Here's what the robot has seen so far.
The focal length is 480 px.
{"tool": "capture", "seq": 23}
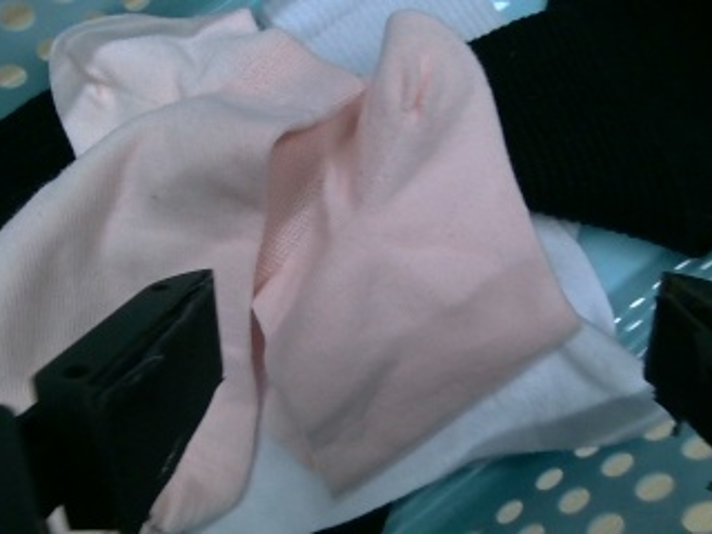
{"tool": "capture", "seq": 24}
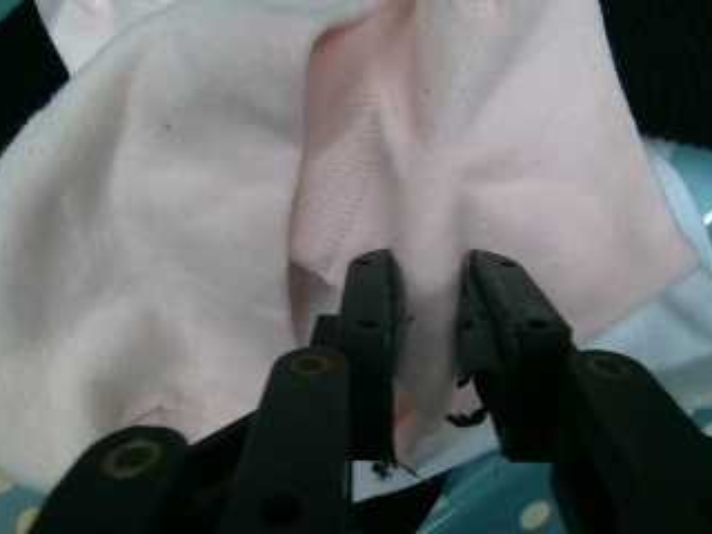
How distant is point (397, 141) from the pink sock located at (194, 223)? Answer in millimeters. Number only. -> 50
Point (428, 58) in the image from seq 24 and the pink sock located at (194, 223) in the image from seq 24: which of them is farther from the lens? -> pink sock located at (194, 223) in the image from seq 24
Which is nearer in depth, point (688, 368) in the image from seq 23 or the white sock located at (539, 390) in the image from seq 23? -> point (688, 368) in the image from seq 23
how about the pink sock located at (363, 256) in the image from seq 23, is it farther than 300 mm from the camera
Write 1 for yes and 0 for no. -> 0
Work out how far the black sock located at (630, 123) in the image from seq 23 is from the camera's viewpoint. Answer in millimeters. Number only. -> 147
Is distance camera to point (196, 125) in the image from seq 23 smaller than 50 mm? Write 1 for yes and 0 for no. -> 0
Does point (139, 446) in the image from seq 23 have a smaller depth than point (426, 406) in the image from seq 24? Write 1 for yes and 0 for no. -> 1
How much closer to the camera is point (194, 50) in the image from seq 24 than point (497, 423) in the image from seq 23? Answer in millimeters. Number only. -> 37
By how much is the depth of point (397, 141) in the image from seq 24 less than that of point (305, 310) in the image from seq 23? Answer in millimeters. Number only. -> 47
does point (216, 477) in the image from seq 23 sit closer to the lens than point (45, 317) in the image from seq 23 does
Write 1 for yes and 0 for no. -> 0
